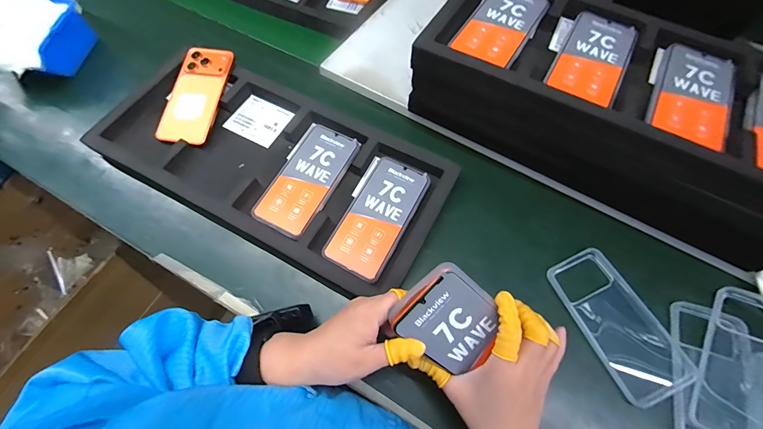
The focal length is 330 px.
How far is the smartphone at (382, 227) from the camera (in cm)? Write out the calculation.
Edge pixels: (406, 165), (347, 270)
True size across the view ~ 15.6 cm
Size in the image = sqrt((406 - 347)**2 + (270 - 165)**2) = 120 px
Distance = focal length * true size / size in the image = 330 * 15.6 / 120 = 42.9 cm
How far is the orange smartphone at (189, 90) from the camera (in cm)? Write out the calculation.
Edge pixels: (210, 48), (178, 141)
True size across the view ~ 15.0 cm
Size in the image = sqrt((210 - 178)**2 + (141 - 48)**2) = 98 px
Distance = focal length * true size / size in the image = 330 * 15.0 / 98 = 50.5 cm
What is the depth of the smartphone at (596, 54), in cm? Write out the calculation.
Edge pixels: (607, 19), (576, 97)
True size across the view ~ 10.2 cm
Size in the image = sqrt((607 - 576)**2 + (97 - 19)**2) = 84 px
Distance = focal length * true size / size in the image = 330 * 10.2 / 84 = 40.1 cm
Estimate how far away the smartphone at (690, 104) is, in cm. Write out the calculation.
Edge pixels: (708, 55), (682, 138)
True size across the view ~ 10.1 cm
Size in the image = sqrt((708 - 682)**2 + (138 - 55)**2) = 87 px
Distance = focal length * true size / size in the image = 330 * 10.1 / 87 = 38.3 cm
